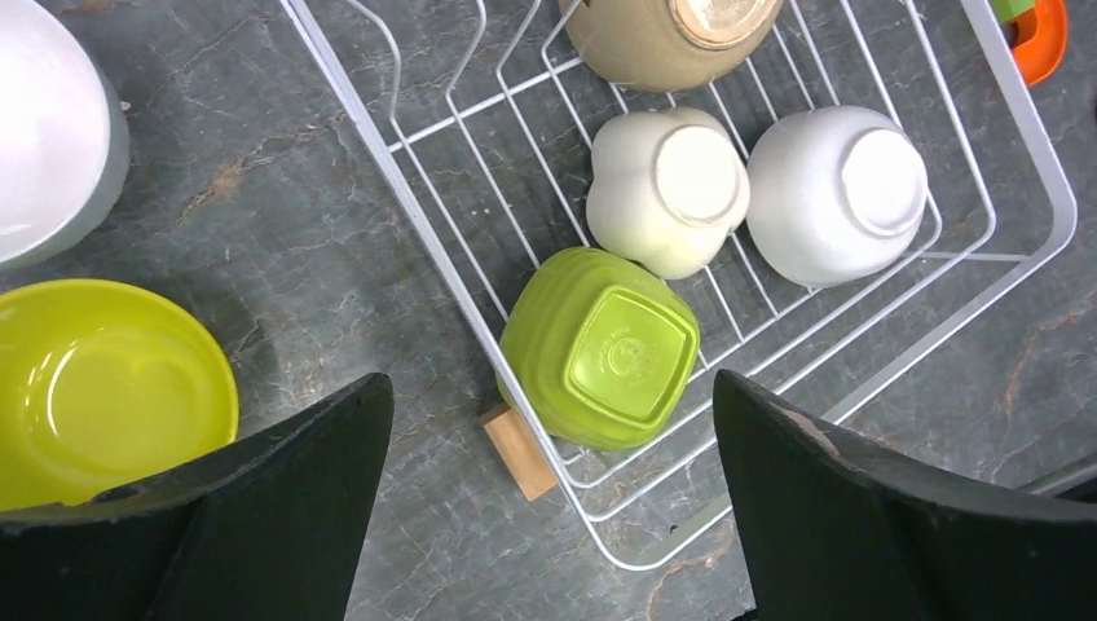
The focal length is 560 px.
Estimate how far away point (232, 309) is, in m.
0.284
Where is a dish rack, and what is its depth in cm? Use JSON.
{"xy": [828, 343], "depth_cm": 38.6}
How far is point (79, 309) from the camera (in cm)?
24.0
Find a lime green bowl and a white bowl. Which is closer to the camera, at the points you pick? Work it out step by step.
Lime green bowl: at (599, 342), depth ≈ 26.2 cm
White bowl: at (836, 167), depth ≈ 29.7 cm
Compare the depths: 26.2 < 29.7
Answer: lime green bowl
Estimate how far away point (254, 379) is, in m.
0.287
